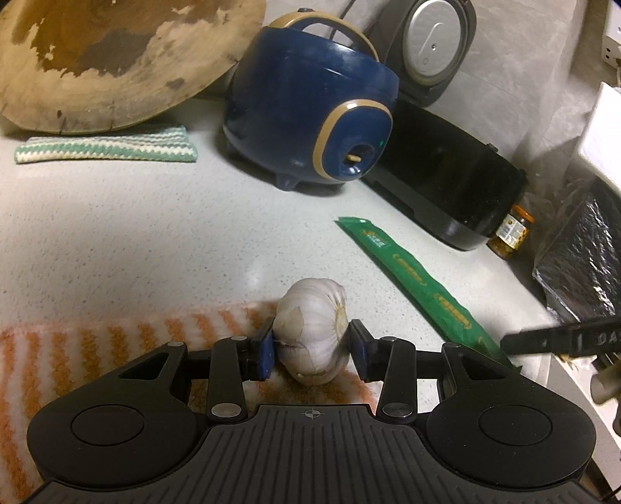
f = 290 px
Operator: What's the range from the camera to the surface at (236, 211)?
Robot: ~26.9 centimetres.
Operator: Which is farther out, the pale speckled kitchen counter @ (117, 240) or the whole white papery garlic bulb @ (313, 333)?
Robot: The pale speckled kitchen counter.
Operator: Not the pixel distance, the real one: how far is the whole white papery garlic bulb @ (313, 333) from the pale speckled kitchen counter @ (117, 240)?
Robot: ~15.6 centimetres.
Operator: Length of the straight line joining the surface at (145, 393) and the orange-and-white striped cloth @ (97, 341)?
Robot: ~8.5 centimetres.
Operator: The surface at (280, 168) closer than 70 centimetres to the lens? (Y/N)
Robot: Y.
